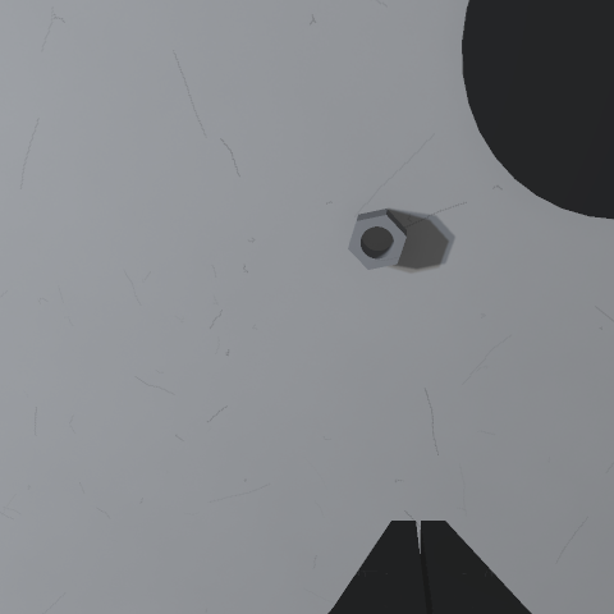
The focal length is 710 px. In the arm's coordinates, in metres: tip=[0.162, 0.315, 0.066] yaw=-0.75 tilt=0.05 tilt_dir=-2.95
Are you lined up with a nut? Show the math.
Nut: pixel (371, 255)
Where the gripper would land: (411, 339)
Error right in the image: about -0.013 m
Error up in the image: about 0.032 m
Image right, in the arm's axes = (cos(yaw), sin(yaw)) = (cos(-0.75), sin(-0.75)) = (0.732, -0.682)
Image up, in the arm's axes = (-sin(yaw), cos(yaw)) = (0.682, 0.732)
Move = error right * image right + error up * image up = -0.013 * (0.732, -0.682) + 0.032 * (0.682, 0.732) = (0.012, 0.032) m
New position = tip + move = (0.162, 0.315) + (0.012, 0.032) = (0.174, 0.347) m
Distance to move = sqrt(0.012^2 + 0.032^2) = 0.034 m
Lined up (within 0.02 m)? 0.034 >= 0.02, so no
